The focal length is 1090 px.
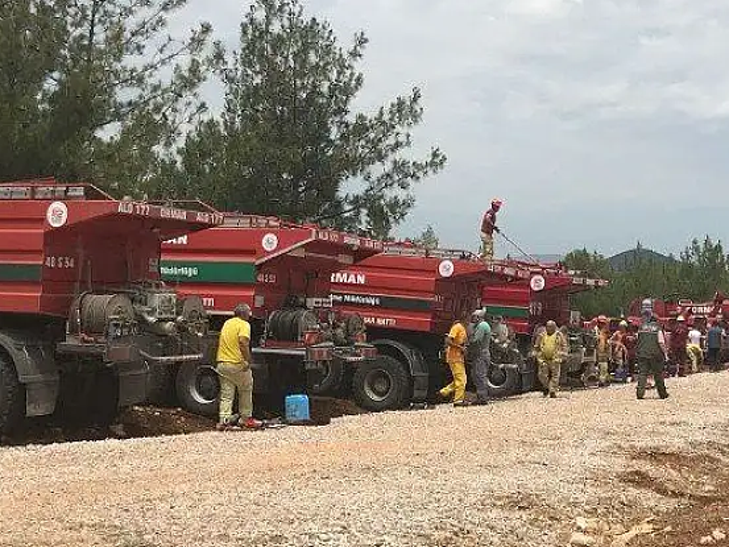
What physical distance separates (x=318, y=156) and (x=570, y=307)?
26.8ft

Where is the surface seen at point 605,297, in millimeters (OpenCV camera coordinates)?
(14489, 1419, 64358)

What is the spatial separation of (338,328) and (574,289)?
7781 mm

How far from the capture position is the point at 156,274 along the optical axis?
1410 cm

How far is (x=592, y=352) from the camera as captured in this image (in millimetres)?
22513

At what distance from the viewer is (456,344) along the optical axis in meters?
17.1

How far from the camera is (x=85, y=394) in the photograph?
13518mm

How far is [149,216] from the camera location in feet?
42.7

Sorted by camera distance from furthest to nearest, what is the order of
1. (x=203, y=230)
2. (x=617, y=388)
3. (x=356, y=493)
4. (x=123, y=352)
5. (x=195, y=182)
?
(x=195, y=182)
(x=617, y=388)
(x=203, y=230)
(x=123, y=352)
(x=356, y=493)

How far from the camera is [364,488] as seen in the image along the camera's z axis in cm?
853

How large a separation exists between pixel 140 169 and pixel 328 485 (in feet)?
53.6

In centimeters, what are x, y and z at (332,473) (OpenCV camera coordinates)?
(-26, 167, 914)

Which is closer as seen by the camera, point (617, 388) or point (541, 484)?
point (541, 484)

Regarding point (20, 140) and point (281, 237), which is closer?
point (281, 237)

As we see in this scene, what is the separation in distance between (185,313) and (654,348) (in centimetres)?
808

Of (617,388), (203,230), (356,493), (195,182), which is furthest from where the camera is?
(195,182)

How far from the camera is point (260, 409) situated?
644 inches

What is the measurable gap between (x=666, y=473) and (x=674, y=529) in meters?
2.14

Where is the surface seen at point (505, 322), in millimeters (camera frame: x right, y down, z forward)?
(2724, 943, 20870)

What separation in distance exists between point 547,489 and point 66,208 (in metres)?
6.57

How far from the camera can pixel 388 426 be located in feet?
43.4

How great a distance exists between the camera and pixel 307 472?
918 centimetres

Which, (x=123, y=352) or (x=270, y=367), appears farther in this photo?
(x=270, y=367)
